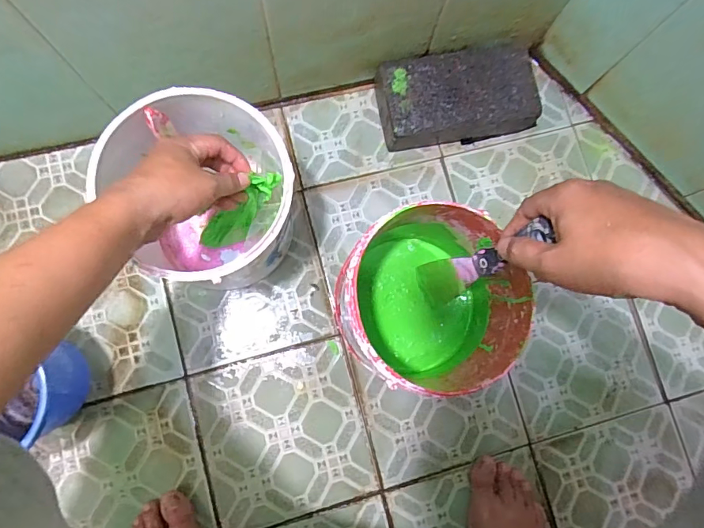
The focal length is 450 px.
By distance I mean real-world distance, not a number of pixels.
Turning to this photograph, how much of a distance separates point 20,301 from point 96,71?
337 mm

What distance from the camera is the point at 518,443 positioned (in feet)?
1.959

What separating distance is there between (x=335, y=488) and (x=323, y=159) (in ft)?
1.435

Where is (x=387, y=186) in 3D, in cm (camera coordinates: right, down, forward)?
(5.0, -11.0, 63.5)

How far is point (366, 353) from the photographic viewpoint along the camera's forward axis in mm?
405

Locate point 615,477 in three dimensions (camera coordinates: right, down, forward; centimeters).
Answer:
(35.4, 28.7, 60.2)

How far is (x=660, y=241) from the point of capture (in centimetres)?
24.1

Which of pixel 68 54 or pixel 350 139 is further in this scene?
pixel 350 139

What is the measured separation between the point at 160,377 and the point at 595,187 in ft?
1.726

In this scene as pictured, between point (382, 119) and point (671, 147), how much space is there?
0.400m

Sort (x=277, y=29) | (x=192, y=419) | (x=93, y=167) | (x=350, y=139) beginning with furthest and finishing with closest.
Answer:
(x=350, y=139) → (x=192, y=419) → (x=277, y=29) → (x=93, y=167)

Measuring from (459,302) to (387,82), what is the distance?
0.305 meters

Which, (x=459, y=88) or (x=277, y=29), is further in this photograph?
(x=459, y=88)

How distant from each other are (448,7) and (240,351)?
1.622 ft

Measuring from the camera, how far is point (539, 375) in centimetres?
61.3

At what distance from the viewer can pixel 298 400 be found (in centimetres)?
58.1

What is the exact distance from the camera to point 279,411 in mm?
577

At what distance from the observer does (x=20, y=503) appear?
0.295 m

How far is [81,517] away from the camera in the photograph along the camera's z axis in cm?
54.4

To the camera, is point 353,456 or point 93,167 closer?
point 93,167

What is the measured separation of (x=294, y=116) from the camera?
24.97 inches

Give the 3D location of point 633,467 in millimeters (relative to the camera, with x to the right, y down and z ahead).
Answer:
(380, 275, 607)

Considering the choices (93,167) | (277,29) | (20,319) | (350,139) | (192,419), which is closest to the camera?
(20,319)
